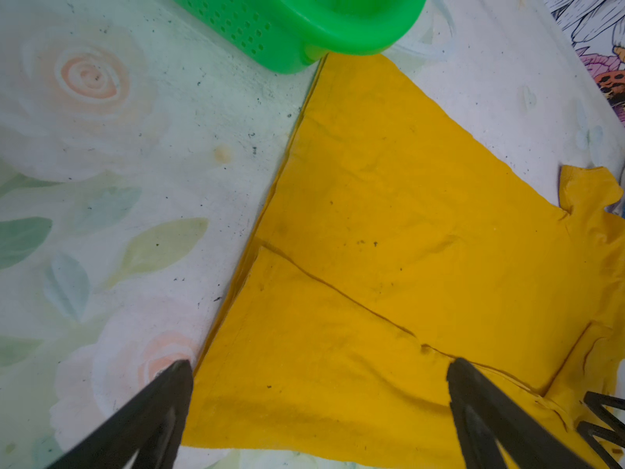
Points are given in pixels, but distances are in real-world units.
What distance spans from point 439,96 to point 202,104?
0.818 feet

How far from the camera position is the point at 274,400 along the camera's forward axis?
19.7 cm

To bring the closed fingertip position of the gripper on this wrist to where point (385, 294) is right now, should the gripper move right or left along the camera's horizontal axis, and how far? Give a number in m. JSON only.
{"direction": "right", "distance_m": 0.065}

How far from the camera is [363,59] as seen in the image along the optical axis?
0.793ft

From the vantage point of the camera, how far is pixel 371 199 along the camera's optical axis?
0.240 m

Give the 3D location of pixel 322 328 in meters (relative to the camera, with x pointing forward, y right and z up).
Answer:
(0.213, 0.008, -0.070)

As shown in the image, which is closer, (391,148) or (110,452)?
(110,452)

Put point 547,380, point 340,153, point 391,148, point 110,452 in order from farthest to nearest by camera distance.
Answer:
point 547,380, point 391,148, point 340,153, point 110,452

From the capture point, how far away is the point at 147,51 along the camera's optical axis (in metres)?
0.172

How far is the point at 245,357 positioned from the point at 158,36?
212 millimetres

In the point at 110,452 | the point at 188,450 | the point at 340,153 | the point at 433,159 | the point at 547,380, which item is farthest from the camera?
the point at 547,380

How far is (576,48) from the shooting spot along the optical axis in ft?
1.487

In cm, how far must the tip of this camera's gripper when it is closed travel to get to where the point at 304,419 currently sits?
13.8

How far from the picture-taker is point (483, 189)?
1.008ft

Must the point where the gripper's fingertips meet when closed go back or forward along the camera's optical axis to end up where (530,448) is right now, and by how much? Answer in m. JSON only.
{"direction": "back", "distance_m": 0.036}

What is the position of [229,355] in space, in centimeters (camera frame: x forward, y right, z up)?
(18.4, -5.7, -7.6)

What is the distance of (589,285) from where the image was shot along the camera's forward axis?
0.409 metres

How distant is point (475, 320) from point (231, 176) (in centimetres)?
28.9

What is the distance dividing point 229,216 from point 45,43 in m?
0.135

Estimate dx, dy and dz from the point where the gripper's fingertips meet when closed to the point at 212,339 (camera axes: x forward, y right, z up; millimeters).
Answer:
(84, -69, -17)

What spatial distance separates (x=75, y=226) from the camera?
0.512 ft

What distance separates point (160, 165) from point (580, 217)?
0.567 m

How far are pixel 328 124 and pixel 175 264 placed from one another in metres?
0.156

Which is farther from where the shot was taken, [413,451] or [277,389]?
[413,451]

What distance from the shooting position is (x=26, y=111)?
5.84 inches

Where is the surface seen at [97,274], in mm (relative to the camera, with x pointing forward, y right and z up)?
(159, -126, -22)

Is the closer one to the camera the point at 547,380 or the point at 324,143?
the point at 324,143
